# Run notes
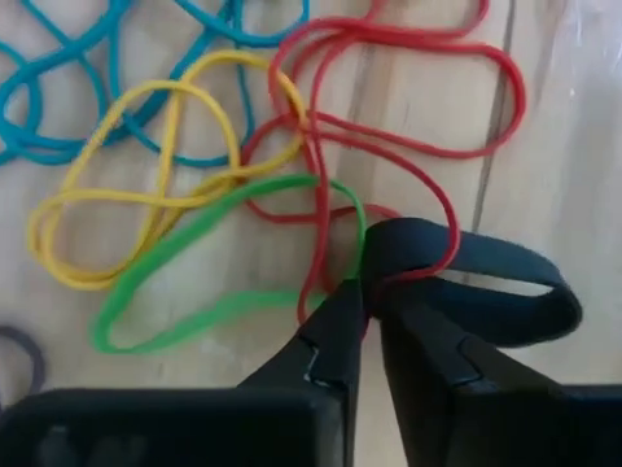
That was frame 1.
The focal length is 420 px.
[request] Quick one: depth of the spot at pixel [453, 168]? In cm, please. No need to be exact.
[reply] 12 cm
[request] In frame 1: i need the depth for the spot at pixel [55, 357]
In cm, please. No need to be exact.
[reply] 11 cm
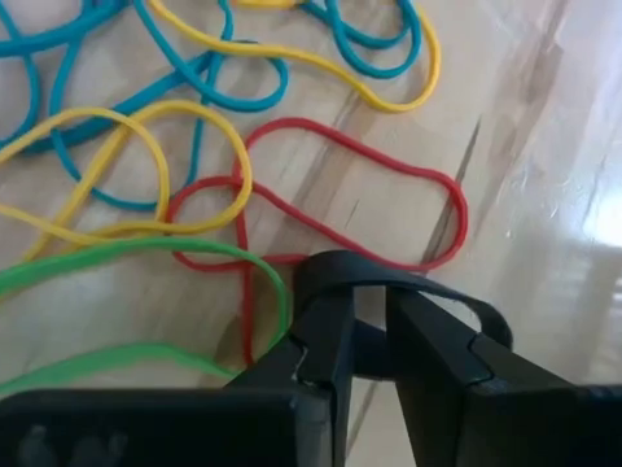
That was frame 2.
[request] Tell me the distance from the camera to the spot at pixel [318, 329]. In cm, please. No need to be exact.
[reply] 8 cm
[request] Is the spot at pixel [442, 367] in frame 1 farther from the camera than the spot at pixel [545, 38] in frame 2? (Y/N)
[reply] N
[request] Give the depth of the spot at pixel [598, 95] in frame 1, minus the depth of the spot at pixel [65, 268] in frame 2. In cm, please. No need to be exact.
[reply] 3 cm
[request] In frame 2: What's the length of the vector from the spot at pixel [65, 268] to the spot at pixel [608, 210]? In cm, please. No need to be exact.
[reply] 18 cm
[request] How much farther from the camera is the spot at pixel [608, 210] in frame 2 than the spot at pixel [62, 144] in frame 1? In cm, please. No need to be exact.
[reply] 4 cm
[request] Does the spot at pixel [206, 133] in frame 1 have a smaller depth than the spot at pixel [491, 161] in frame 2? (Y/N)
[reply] Y
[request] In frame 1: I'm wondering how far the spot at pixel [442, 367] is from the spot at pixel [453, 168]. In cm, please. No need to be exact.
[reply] 7 cm
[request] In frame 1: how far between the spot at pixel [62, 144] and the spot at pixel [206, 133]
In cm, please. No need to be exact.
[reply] 3 cm
